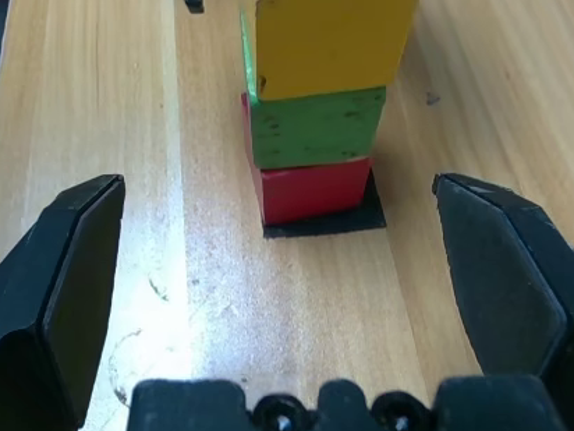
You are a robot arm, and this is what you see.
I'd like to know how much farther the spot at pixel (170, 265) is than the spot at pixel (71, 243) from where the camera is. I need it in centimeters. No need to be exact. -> 12 centimeters
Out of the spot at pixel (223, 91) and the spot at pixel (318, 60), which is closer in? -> The spot at pixel (318, 60)
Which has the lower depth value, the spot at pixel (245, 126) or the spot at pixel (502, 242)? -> The spot at pixel (502, 242)
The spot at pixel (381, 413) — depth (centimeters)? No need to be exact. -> 7 centimeters
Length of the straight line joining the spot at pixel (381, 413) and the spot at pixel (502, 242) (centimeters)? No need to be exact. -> 5 centimeters
